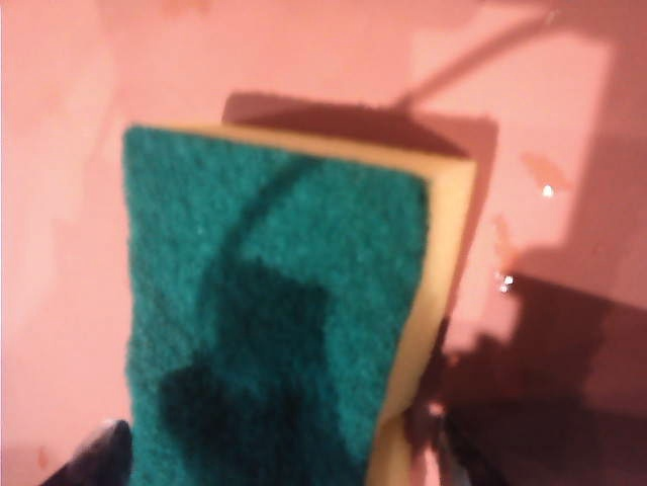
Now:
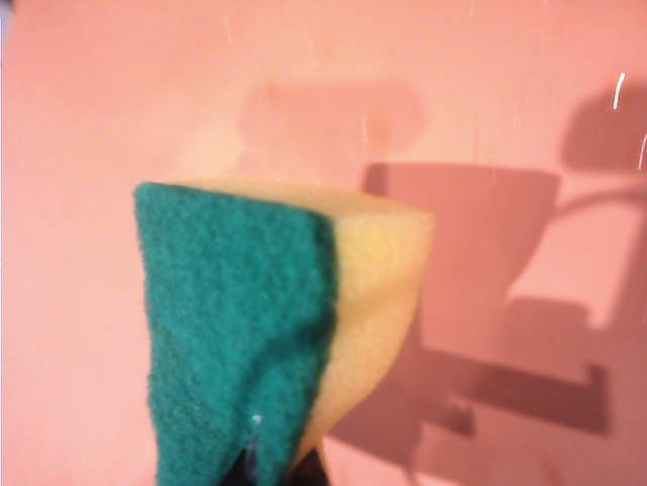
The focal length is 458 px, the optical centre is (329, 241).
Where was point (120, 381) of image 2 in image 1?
[2, 204]
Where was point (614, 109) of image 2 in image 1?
out of view
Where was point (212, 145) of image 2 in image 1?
out of view
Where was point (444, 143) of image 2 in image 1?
out of view
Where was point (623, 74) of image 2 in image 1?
out of view
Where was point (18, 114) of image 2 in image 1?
out of view
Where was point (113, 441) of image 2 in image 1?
[16, 275]
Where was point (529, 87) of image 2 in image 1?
out of view
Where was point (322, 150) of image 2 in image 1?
out of view
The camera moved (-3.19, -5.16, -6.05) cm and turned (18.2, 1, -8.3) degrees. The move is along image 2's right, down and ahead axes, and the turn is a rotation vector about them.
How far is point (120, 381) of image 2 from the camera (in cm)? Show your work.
Match in image 1: (2, 204)
Lens distortion: small
Without the rotation = (2, 204) rotated by (-18.2, -1, 8.3) degrees = (-15, 302)
Shift in x = -15 - 120 = -135 px
Pixels from centre = -15 - 329 = -344 px
Depth = (focal length * move right - pixels from centre * move ahead) / shift = (458 * (-3.19) - (-344) * (-6.05)) / (-135) = (-1461.02 - 2081.2) / (-135) = -3542.22 / (-135) = 26.2 cm
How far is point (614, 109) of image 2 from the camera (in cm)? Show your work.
Match in image 1: out of view, so can't triangulate
Depth by eye ≈ 16.2 cm
